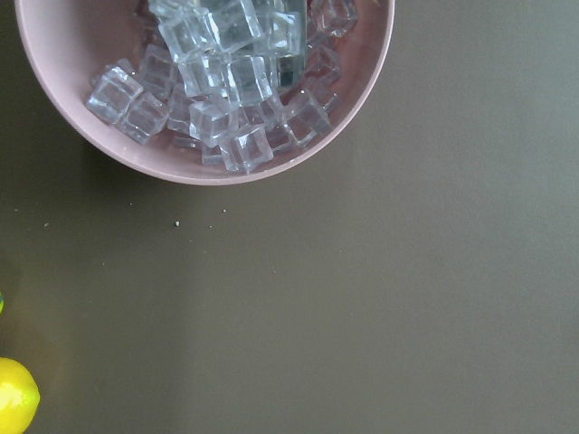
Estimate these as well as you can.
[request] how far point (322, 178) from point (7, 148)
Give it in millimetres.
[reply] About 239 millimetres apart.
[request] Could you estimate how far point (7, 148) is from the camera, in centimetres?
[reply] The camera is 31.3 centimetres from point (7, 148).
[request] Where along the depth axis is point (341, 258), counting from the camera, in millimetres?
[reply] The depth is 332 millimetres.
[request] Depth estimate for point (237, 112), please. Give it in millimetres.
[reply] Close to 242 millimetres.
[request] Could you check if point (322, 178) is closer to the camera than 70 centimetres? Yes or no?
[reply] Yes
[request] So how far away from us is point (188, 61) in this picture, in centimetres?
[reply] Depth: 23.5 centimetres.
